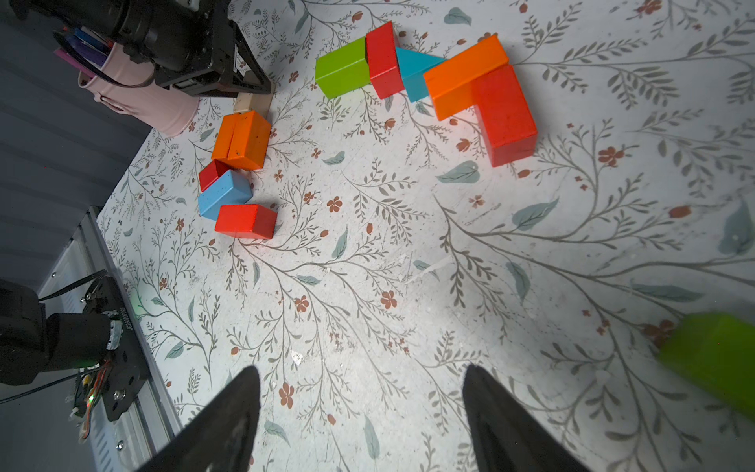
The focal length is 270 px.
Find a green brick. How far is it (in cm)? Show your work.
Pixel: (342, 69)
Opposite edges: (316, 80), (366, 60)
Apparent span = √((366 - 316)² + (80 - 60)²) = 54 px
True span ≈ 5.8 cm
Depth = focal length · true span / apparent span = 270 · 5.8 / 54 = 29.0 cm
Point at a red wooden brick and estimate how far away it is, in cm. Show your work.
Pixel: (242, 220)
Opposite edges: (217, 219), (275, 222)
Apparent span = √((275 - 217)² + (222 - 219)²) = 58 px
True span ≈ 6.4 cm
Depth = focal length · true span / apparent span = 270 · 6.4 / 58 = 29.8 cm
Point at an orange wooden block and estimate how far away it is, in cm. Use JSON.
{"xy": [449, 79], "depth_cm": 21.5}
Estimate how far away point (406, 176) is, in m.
0.24
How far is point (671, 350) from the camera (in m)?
0.14
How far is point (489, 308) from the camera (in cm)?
18.6
